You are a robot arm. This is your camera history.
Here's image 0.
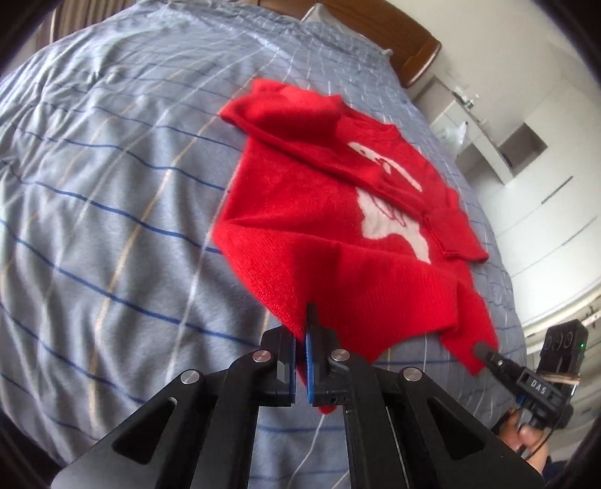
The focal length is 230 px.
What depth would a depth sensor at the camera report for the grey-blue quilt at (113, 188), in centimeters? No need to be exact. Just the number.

13

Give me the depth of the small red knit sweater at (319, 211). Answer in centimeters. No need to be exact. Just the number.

18

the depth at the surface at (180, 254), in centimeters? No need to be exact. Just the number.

13

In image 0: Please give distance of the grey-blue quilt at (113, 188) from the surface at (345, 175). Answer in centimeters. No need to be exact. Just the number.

21

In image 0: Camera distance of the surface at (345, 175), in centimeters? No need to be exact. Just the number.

23

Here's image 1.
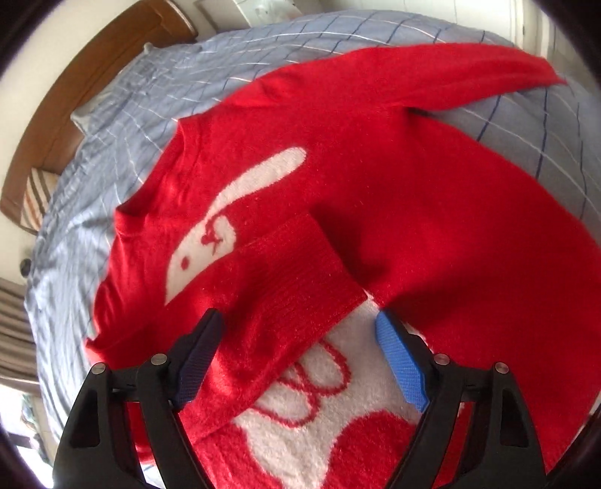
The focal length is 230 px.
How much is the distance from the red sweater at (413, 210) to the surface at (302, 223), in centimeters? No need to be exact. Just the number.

6

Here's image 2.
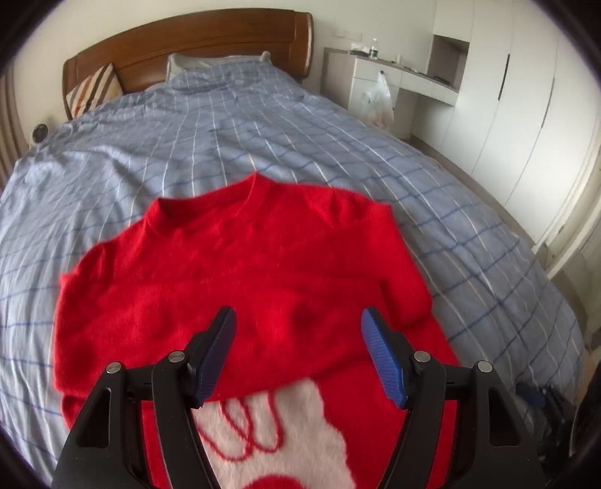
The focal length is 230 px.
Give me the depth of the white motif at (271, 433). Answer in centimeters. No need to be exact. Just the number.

12

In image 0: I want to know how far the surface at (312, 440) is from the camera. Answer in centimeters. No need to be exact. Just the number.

12

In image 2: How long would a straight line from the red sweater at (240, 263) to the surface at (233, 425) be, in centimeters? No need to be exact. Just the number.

14

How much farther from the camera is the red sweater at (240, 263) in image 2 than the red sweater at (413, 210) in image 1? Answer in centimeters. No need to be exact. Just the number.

10

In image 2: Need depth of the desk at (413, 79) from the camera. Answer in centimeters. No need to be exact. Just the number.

120

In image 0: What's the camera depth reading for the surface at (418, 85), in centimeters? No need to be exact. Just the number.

139

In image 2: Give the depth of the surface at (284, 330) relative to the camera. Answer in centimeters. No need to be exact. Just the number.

16

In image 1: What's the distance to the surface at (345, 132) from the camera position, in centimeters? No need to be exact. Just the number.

13

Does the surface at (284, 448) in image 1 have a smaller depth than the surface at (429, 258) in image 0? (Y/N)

Y.

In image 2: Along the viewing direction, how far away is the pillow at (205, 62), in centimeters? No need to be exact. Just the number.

93

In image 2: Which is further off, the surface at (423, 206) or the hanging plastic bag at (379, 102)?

hanging plastic bag at (379, 102)

